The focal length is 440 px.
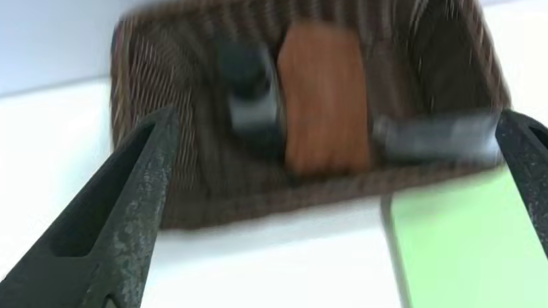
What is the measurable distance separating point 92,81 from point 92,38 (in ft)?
0.27

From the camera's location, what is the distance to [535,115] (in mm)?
402

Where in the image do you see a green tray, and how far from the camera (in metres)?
(479, 278), 0.363 metres

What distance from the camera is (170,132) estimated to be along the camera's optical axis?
0.12 metres

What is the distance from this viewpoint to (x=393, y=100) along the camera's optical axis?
42.2 cm

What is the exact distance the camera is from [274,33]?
0.41 m

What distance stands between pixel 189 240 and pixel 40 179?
0.599 feet

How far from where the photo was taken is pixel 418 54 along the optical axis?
0.42 meters

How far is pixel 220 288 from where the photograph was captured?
0.40 m

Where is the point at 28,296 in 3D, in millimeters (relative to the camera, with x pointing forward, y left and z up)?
(70, 37, -22)

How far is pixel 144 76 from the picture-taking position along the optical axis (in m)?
0.39

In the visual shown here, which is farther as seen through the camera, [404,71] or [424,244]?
[404,71]

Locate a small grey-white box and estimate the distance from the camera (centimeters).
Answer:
(436, 137), 33.5 centimeters

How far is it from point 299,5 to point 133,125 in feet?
0.58

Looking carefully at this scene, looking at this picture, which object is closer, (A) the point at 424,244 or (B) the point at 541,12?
(A) the point at 424,244

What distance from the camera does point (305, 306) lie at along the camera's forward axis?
1.258ft

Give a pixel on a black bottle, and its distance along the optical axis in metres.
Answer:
[251, 89], 0.305 metres

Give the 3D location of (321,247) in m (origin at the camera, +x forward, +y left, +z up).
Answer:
(0.398, -0.044, -0.085)

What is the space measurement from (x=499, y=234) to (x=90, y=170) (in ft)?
1.33

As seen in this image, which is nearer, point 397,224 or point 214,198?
point 397,224
